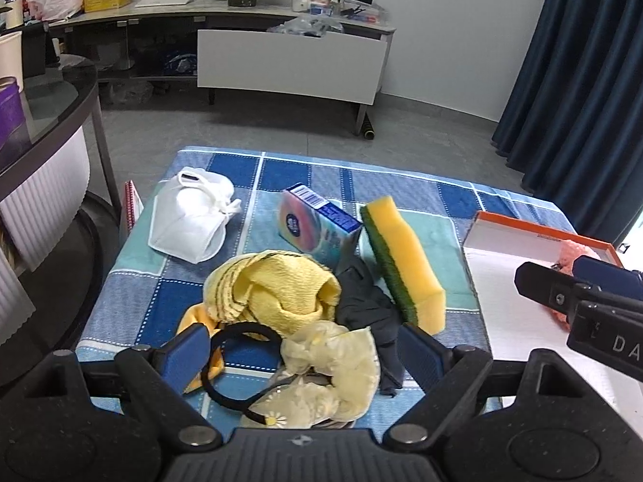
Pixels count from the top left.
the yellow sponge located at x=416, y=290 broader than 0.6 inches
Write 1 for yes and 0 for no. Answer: 1
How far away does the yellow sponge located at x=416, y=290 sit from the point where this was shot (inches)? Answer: ~9.0 inches.
